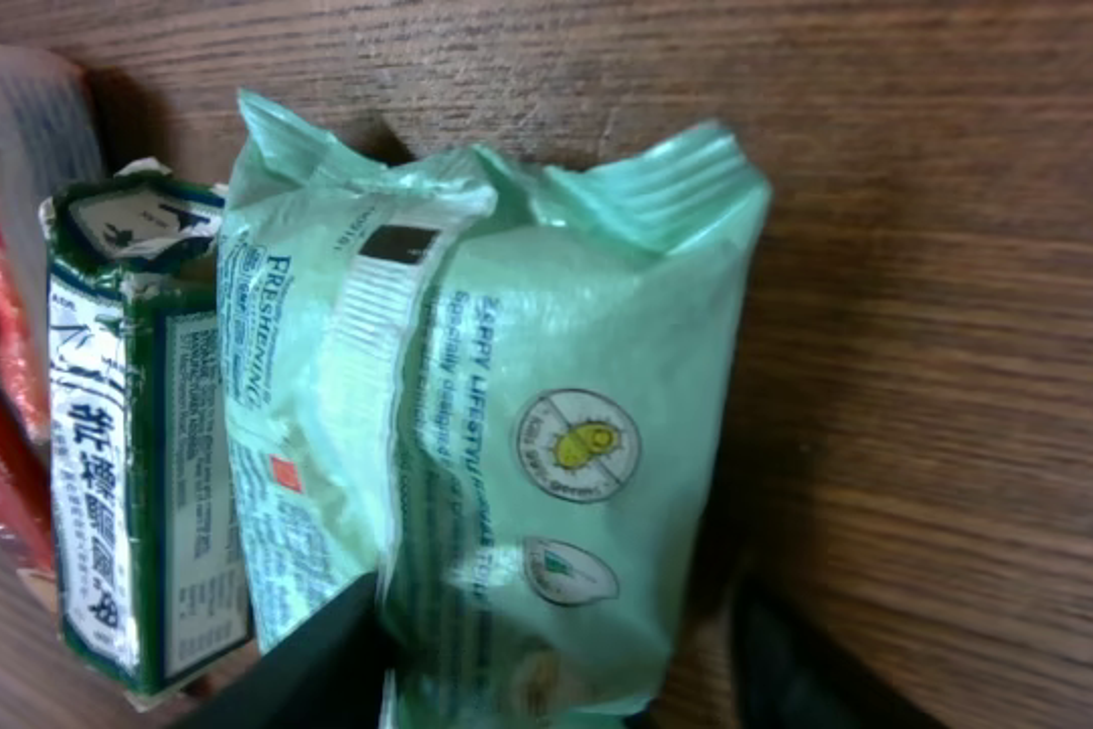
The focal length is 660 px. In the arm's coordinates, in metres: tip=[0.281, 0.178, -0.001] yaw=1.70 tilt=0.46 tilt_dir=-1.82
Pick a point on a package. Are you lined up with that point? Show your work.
Package: pixel (9, 140)
Spot straight below the gripper: (561, 604)
Gap right in the picture ≈ -0.103 m
Gap up in the picture ≈ 0.066 m
Picture right, in the arm's axes = (cos(yaw), sin(yaw)) = (cos(1.70), sin(1.70)) = (-0.129, 0.992)
Picture up, in the arm's axes = (-sin(yaw), cos(yaw)) = (-0.992, -0.129)
Move = gap right × picture right + gap up × picture up = -0.103 × (-0.129, 0.992) + 0.066 × (-0.992, -0.129) = (-0.052, -0.111) m
Target = tip + move = (0.281, 0.178) + (-0.052, -0.111) = (0.229, 0.067) m
Distance to move = √((-0.052)² + (-0.111)²) = 0.123 m
Lined up (within 0.02 m)? 0.123 ≥ 0.02, so no
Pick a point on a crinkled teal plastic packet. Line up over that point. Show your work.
Crinkled teal plastic packet: pixel (494, 474)
Spot straight below the gripper: (561, 604)
Gap right in the picture ≈ 0.000 m
Gap up in the picture ≈ 0.027 m
Picture right, in the arm's axes = (cos(yaw), sin(yaw)) = (cos(1.70), sin(1.70)) = (-0.129, 0.992)
Picture up, in the arm's axes = (-sin(yaw), cos(yaw)) = (-0.992, -0.129)
Move = gap right × picture right + gap up × picture up = 0.000 × (-0.129, 0.992) + 0.027 × (-0.992, -0.129) = (-0.027, -0.003) m
Target = tip + move = (0.281, 0.178) + (-0.027, -0.003) = (0.254, 0.175) m
Distance to move = √((-0.027)² + (-0.003)²) = 0.027 m
Lined up to begin with (within 0.02 m)? 0.027 ≥ 0.02, so no
